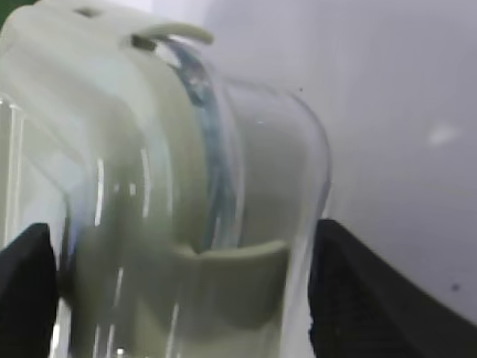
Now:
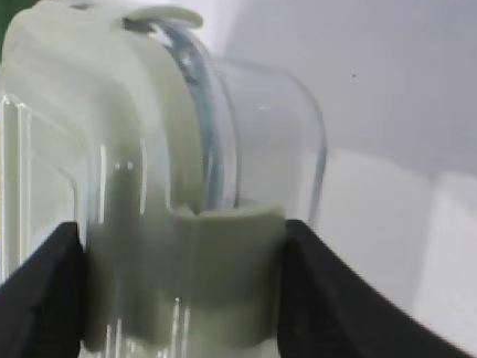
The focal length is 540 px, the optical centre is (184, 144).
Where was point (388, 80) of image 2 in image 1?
[329, 92]
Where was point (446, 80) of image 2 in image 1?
[383, 95]
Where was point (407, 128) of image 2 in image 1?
[346, 144]
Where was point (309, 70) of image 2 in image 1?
[258, 78]
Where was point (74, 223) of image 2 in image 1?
moved
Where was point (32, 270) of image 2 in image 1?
on the gripper
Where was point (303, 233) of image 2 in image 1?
on the gripper
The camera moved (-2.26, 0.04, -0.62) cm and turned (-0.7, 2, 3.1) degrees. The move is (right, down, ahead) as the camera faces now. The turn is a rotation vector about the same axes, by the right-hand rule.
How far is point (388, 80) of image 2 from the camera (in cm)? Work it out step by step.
Same point in image 1: (329, 92)
Lens distortion: small
Without the rotation = (329, 92) rotated by (0.7, -2, -3.1) degrees = (306, 79)
Parallax in x = 306 - 388 = -82 px
Pixels from centre = 306 - 184 = 122 px
Depth = (focal length * move right - pixels from centre * move ahead) / parallax = (540 * (-2.26) - 122 * (-0.62)) / (-82) = (-1220.4 - (-75.64)) / (-82) = -1144.76 / (-82) = 14.0 cm
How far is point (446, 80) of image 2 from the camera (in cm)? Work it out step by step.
Same point in image 1: (383, 95)
Lens distortion: small
Without the rotation = (383, 95) rotated by (0.7, -2, -3.1) degrees = (359, 79)
Parallax in x = 359 - 446 = -87 px
Pixels from centre = 359 - 184 = 175 px
Depth = (focal length * move right - pixels from centre * move ahead) / parallax = (540 * (-2.26) - 175 * (-0.62)) / (-87) = (-1220.4 - (-108.5)) / (-87) = -1111.9 / (-87) = 12.8 cm
